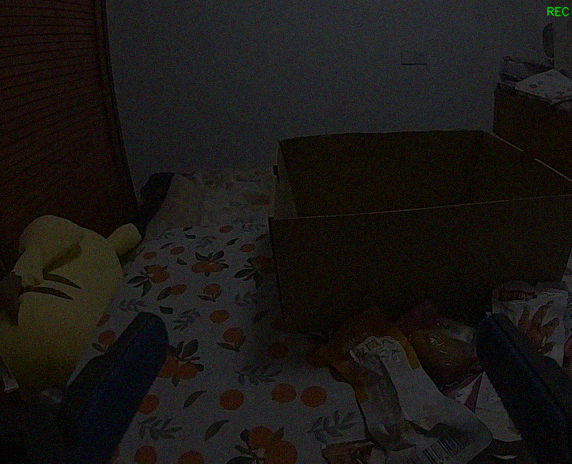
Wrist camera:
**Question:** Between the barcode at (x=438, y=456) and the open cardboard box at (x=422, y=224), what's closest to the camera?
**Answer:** The barcode.

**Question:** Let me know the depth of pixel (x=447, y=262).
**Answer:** ~29.9 cm.

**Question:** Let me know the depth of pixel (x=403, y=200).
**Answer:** ~51.6 cm.

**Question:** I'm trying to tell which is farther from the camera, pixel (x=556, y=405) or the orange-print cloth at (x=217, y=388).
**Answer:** The orange-print cloth at (x=217, y=388).

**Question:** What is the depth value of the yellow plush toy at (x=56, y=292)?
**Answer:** ~50.6 cm.

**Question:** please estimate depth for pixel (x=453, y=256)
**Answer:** ~29.6 cm.

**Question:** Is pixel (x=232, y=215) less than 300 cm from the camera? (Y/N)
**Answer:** Y.

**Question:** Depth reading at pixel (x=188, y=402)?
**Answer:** ~27.3 cm.

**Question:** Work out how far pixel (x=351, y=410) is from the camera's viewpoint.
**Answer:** ~25.5 cm.

